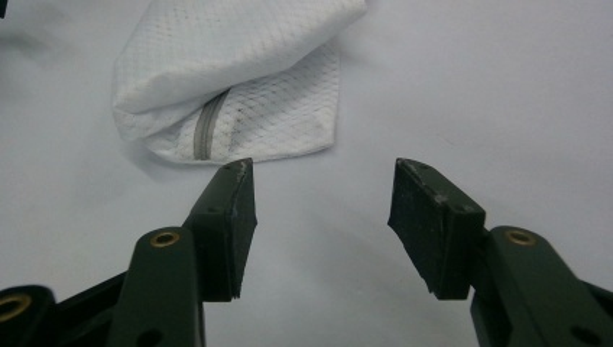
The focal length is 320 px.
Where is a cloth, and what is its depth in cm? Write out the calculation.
Location: (226, 73)
Endpoints: (113, 81), (337, 81)
Size in pixels = 337 - 113 = 224 px
Physical size ≈ 12.6 cm
Depth = focal length * physical size / size in pixels = 320 * 12.6 / 224 = 18.0 cm
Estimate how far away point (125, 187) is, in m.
0.179
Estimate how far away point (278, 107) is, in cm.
18.9
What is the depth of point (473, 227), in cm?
7.0
